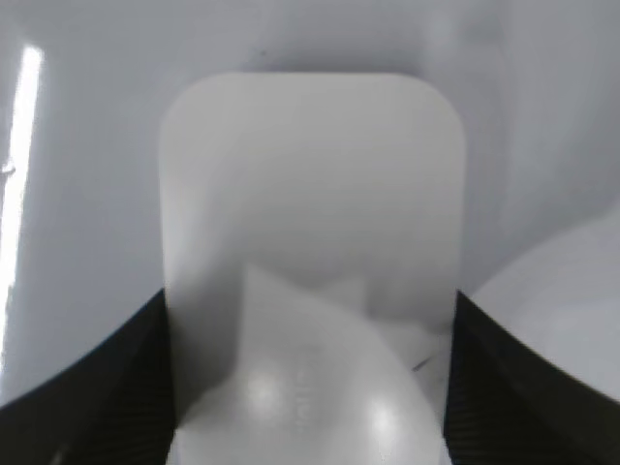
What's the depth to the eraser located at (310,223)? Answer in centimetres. Somewhere near 9.7 cm.
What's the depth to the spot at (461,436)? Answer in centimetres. Somewhere near 9.7 cm.
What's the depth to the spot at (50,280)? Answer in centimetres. Somewhere near 13.4 cm.
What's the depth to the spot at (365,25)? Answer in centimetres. Somewhere near 10.8 cm.
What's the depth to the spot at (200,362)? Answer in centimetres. Somewhere near 10.4 cm.
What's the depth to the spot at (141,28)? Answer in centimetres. Somewhere near 11.1 cm.
